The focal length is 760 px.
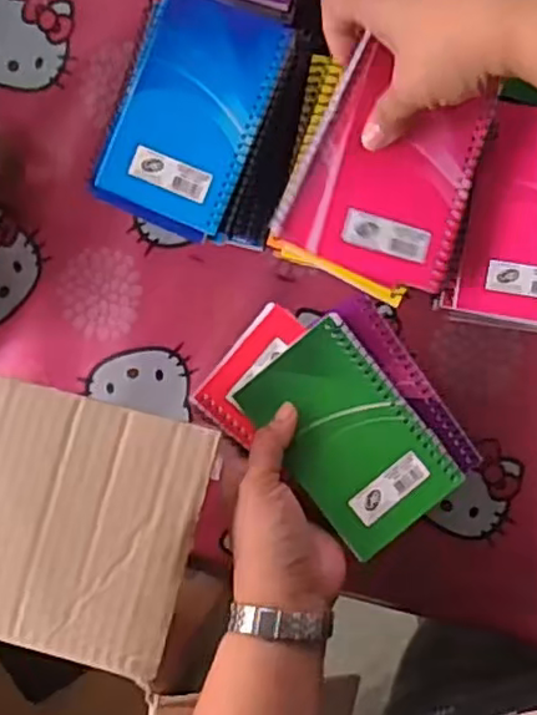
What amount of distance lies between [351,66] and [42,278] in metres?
0.283

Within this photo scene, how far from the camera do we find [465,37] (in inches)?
13.50

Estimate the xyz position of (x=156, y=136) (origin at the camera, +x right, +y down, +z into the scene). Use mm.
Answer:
(-68, -137, 476)

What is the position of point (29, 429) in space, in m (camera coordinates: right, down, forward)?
(-0.133, 0.040, 0.439)

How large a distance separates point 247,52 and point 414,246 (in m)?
0.154

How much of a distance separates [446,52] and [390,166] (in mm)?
98

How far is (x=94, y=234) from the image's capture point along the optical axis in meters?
0.573

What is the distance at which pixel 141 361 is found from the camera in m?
0.576

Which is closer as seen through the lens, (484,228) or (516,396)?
(484,228)

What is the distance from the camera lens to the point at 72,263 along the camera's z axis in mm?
576

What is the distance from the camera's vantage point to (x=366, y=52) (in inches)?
16.68

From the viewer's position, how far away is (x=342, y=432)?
465 millimetres

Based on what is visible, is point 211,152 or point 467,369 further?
point 467,369

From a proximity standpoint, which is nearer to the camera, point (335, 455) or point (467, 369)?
point (335, 455)

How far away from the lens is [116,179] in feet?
1.575

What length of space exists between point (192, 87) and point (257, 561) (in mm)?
285

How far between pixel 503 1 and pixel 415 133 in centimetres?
11.8

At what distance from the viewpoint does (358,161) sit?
44.5 centimetres

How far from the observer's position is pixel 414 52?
0.369 metres

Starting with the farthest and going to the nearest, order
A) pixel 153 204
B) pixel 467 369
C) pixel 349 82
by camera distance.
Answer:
pixel 467 369
pixel 153 204
pixel 349 82

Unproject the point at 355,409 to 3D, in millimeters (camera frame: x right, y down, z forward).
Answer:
(54, 32, 464)

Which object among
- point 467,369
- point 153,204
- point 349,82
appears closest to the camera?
point 349,82

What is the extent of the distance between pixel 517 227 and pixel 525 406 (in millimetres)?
134
